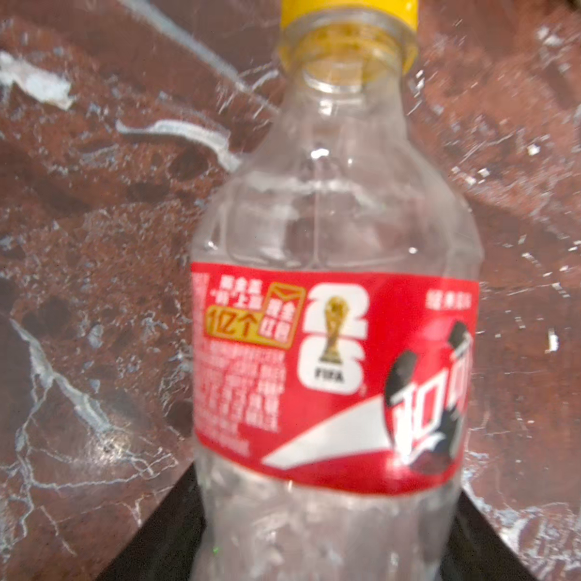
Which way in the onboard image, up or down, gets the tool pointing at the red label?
up
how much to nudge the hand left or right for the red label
0.4 cm right
